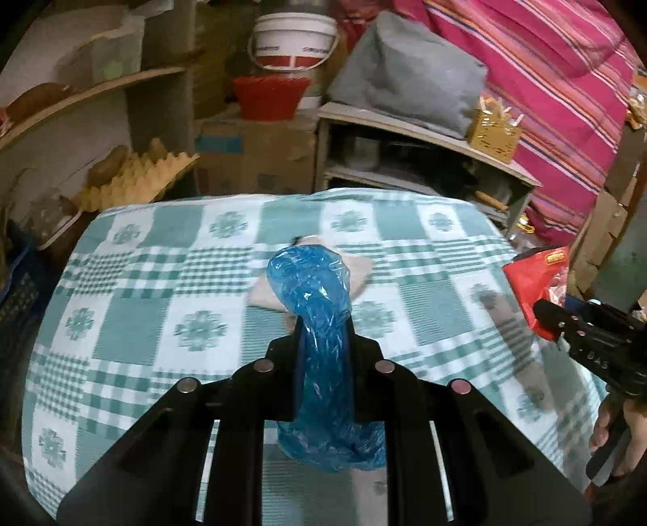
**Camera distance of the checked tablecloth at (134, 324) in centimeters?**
The checked tablecloth at (134, 324) sits 18.3 cm from the camera.

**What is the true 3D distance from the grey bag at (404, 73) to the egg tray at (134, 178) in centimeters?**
From the grey bag at (404, 73) to the egg tray at (134, 178) it is 80.3 cm.

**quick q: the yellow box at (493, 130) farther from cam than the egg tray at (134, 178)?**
Yes.

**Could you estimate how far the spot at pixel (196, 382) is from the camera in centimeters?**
Looking through the camera, the spot at pixel (196, 382) is about 6.5 cm away.

